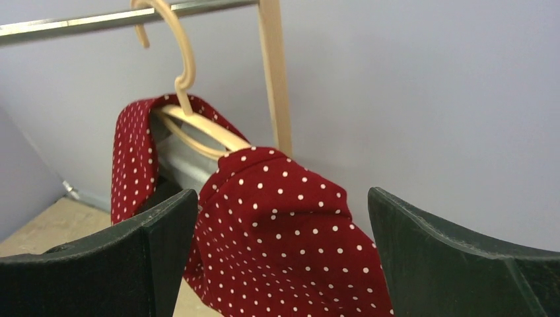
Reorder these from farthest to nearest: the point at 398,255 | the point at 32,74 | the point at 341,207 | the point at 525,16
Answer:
the point at 32,74 → the point at 525,16 → the point at 341,207 → the point at 398,255

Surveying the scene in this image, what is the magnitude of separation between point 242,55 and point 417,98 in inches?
8.25

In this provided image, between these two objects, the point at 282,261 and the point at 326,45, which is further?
the point at 326,45

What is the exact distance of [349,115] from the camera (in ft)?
1.141

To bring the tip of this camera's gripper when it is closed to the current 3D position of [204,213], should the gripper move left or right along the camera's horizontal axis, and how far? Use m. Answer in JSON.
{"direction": "left", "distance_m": 0.056}

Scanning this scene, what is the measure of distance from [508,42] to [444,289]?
0.863 ft

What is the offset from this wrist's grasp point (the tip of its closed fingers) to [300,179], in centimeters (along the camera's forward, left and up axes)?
(3.1, -1.1, 0.5)

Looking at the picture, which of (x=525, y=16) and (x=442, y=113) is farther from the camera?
(x=442, y=113)

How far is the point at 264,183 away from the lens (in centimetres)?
18.2

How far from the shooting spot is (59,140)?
29.48 inches

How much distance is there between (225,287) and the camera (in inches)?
9.96

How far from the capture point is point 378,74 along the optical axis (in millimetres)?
305

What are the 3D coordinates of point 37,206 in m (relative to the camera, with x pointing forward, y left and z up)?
(0.876, 0.767, -0.133)

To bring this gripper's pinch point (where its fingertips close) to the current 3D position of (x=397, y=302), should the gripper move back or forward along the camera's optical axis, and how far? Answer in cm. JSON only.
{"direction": "back", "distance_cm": 3.8}

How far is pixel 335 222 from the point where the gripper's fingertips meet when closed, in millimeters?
47

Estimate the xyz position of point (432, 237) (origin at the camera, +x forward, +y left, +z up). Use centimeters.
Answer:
(8.4, -4.3, -2.2)

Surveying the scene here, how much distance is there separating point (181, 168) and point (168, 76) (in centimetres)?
25.3

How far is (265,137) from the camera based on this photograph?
0.415m

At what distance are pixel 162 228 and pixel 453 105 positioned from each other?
0.988 ft

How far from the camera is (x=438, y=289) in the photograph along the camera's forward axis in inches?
3.22

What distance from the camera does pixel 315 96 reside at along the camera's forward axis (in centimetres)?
34.8

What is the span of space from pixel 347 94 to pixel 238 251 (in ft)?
0.714

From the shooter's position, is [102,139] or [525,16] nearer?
[525,16]

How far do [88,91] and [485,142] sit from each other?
66.3 centimetres

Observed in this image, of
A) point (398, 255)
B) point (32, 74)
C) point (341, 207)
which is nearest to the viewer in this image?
point (398, 255)

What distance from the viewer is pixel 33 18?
49.0 centimetres

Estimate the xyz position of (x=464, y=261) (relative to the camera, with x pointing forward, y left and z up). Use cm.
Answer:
(7.0, -4.4, -2.4)
